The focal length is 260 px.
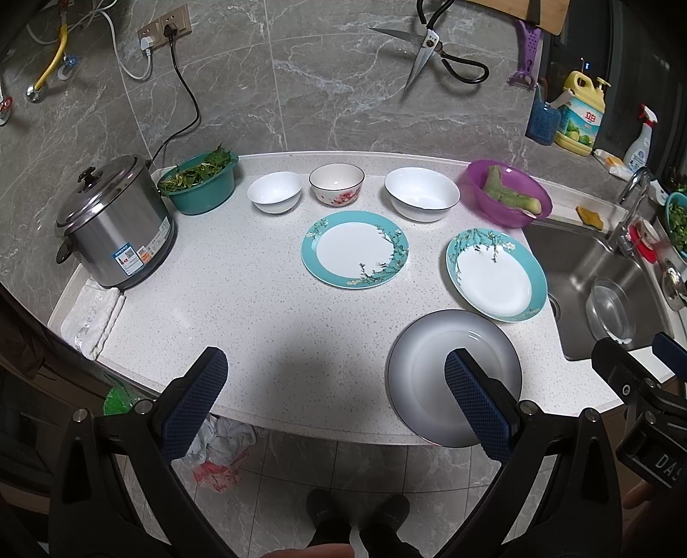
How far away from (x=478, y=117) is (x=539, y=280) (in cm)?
38.9

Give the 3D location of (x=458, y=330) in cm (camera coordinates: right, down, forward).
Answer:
(19.5, 8.3, 37.7)

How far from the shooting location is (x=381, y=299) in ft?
1.398

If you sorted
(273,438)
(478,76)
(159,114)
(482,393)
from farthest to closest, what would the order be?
(273,438) > (159,114) > (478,76) > (482,393)

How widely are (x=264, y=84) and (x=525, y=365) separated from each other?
73.2 centimetres

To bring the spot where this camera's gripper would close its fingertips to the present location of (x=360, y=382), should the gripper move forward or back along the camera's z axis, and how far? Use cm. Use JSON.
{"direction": "forward", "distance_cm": 22.3}

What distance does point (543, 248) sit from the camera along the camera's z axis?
1.856 feet

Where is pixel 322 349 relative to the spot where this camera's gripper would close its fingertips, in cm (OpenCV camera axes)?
(-1.6, 7.2, 25.5)

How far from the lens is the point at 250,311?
0.431m

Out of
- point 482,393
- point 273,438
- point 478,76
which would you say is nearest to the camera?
point 482,393

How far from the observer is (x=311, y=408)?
33.4 centimetres

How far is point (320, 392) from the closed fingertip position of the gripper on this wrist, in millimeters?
251

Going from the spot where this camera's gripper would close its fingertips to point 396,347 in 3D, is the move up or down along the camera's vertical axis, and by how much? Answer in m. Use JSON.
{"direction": "down", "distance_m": 0.068}

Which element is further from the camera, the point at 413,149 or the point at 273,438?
the point at 273,438

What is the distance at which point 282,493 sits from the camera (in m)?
0.849

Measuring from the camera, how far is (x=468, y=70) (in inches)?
14.76

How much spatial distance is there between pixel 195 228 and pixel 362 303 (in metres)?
0.428

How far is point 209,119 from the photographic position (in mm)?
511

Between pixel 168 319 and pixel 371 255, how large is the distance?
0.401m

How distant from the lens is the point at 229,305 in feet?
1.445

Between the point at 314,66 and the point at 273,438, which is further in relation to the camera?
the point at 273,438

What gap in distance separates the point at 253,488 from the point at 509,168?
148.6 cm

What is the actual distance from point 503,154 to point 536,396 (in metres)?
0.564

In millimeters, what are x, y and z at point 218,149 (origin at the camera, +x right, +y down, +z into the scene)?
(-295, -329, 577)

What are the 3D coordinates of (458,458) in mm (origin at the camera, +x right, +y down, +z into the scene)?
(560, 809, 886)

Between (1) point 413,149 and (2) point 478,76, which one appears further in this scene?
(1) point 413,149

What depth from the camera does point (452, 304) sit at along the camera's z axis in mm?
409
